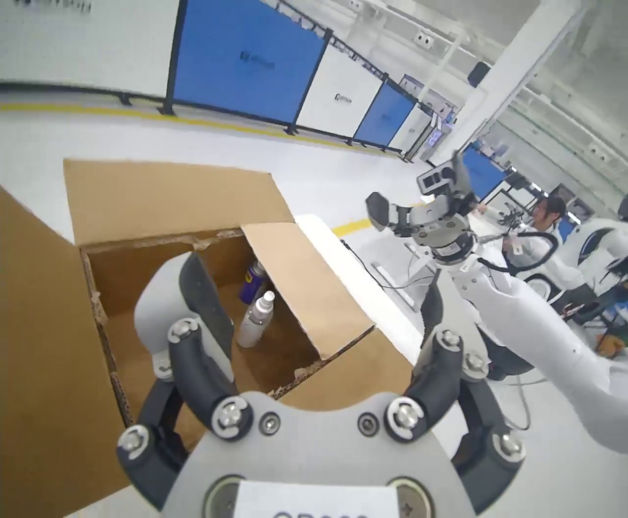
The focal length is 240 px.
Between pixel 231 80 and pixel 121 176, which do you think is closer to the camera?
pixel 121 176

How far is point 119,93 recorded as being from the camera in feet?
5.659

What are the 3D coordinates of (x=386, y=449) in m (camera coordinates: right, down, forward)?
(0.016, 0.044, 0.052)

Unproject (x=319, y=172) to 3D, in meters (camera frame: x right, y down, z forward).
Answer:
(0.017, -0.994, 2.649)

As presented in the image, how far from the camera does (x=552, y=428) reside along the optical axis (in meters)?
1.510

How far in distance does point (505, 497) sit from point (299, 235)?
1779 millimetres

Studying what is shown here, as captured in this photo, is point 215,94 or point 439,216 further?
point 215,94

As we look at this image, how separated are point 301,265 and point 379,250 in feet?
5.997

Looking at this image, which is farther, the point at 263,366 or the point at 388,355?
the point at 263,366

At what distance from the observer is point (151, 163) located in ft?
1.056

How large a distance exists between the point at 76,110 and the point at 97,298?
87.94 inches

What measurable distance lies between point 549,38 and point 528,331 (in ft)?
21.734

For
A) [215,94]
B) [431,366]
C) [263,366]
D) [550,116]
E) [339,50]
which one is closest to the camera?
[431,366]

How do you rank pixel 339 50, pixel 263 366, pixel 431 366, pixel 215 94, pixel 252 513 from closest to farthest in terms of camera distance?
1. pixel 252 513
2. pixel 431 366
3. pixel 263 366
4. pixel 215 94
5. pixel 339 50

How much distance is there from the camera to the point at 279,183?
81.98 inches

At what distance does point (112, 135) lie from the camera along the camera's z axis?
150.3cm

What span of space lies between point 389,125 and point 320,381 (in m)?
4.955

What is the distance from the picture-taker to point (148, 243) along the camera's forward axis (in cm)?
27.9

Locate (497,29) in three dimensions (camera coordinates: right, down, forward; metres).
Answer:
(3.807, -4.922, 4.399)

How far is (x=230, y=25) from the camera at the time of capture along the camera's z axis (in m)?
1.882

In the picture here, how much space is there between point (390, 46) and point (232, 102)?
15.487ft

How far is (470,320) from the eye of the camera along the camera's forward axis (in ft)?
0.314

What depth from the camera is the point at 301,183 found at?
2.286 meters
